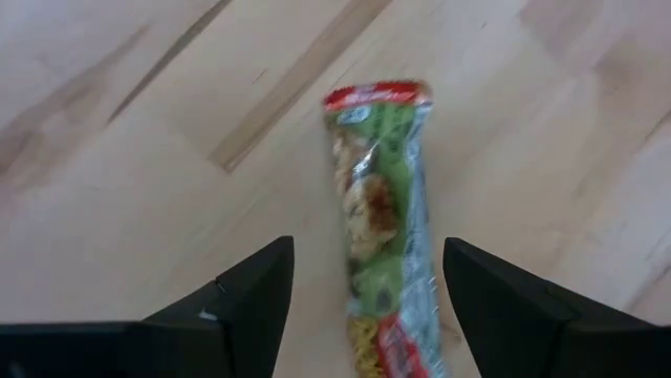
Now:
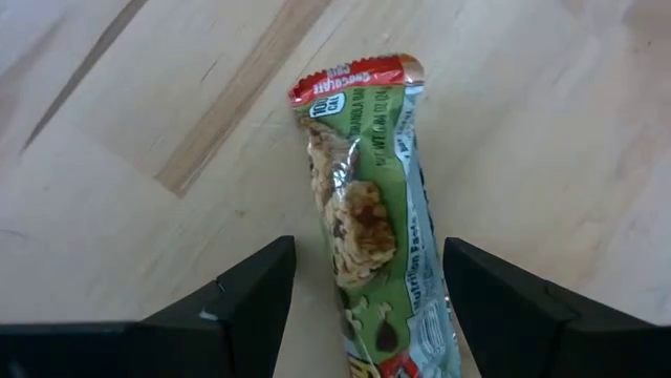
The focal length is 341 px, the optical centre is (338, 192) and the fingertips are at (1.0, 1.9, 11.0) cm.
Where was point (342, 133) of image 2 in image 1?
[365, 137]
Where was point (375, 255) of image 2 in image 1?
[382, 233]
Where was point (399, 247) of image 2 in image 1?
[401, 229]
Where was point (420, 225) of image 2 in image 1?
[418, 214]
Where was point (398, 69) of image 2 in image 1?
[413, 92]
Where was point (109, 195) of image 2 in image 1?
[171, 168]
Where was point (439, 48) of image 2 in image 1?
[447, 75]
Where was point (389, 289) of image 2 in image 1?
[389, 262]
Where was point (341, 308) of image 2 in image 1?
[349, 274]
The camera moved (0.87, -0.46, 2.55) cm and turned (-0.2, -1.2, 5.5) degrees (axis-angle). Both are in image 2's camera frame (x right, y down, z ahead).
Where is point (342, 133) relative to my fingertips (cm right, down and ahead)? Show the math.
Same point in image 1: (365, 137)
Lens distortion: small
Corrected for the turn = (365, 137) rotated by (0.2, 1.2, -5.5) degrees = (367, 133)
Parallax in x = 367 - 342 = 25 px
Pixels from centre = 367 - 338 = 29 px
Depth = (focal length * move right - pixels from centre * move ahead) / parallax = (341 * 0.87 - 29 * 2.55) / 25 = (296.67 - 73.95) / 25 = 222.72 / 25 = 8.9 cm
Right of the camera = (x - centre x) * depth / focal length = (342 - 338) * 8.9 / 341 = 0.1 cm
Down from the camera = (y - centre y) * depth / focal length = (133 - 192) * 8.9 / 341 = -1.5 cm
Offset = (right, down, depth) - fingertips = (0.1, -1.5, 8.9) - (1.0, 1.9, 11.0) = (-0.9, -3.4, -2.1) cm
Between the fingers? no
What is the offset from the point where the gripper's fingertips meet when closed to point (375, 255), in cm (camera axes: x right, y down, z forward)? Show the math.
Same point in image 1: (382, 233)
Lens distortion: small
Corrected for the turn = (382, 233) rotated by (0.2, 1.2, -5.5) degrees = (393, 227)
Parallax in y = 227 - 255 = -28 px
Pixels from centre = 227 - 192 = 35 px
Depth = (focal length * move down - pixels from centre * move ahead) / parallax = (341 * (-0.46) - 35 * 2.55) / (-28) = (-156.86 - 89.25) / (-28) = -246.11 / (-28) = 8.8 cm
Right of the camera = (x - centre x) * depth / focal length = (375 - 338) * 8.8 / 341 = 1.0 cm
Down from the camera = (y - centre y) * depth / focal length = (255 - 192) * 8.8 / 341 = 1.6 cm
Offset = (right, down, depth) - fingertips = (1.0, 1.6, 8.8) - (1.0, 1.9, 11.0) = (0.0, -0.3, -2.2) cm
Between the fingers? yes
